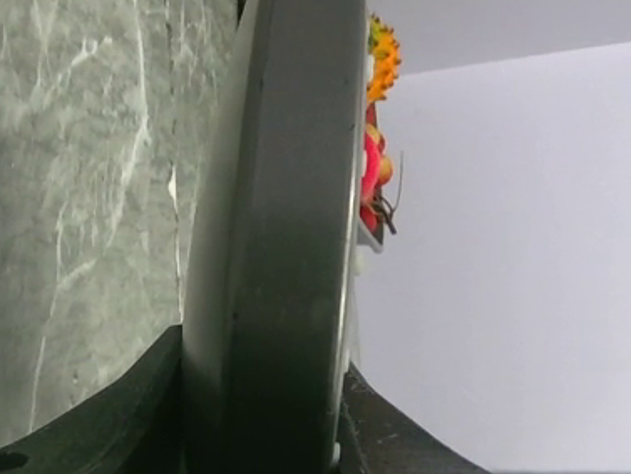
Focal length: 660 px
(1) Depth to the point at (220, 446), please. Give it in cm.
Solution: Estimated at 7.6 cm.
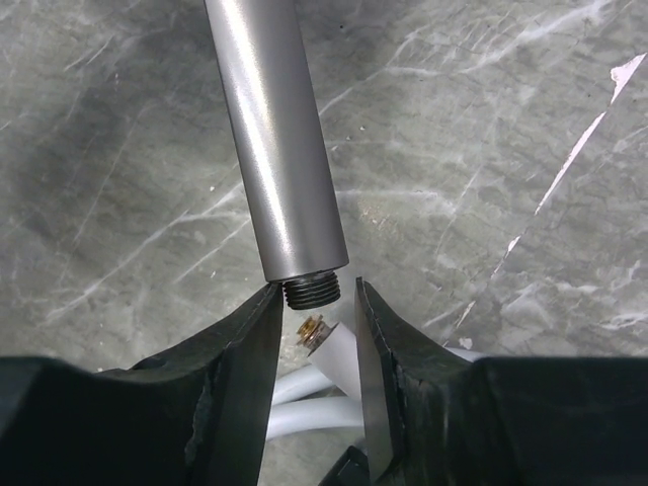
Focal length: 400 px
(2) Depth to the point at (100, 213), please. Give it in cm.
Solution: Estimated at 24.4 cm.
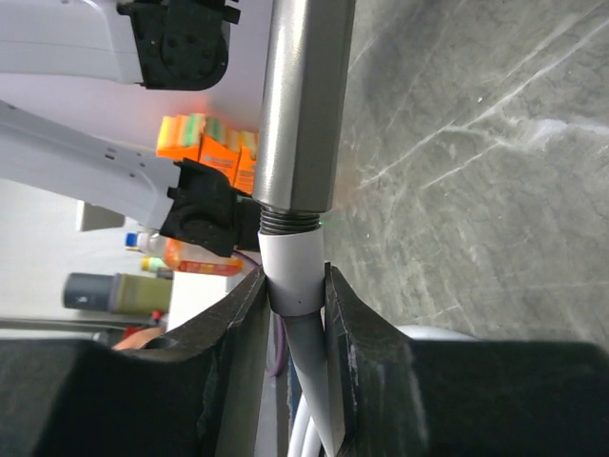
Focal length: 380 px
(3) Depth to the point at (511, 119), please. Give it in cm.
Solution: Estimated at 17.1 cm.
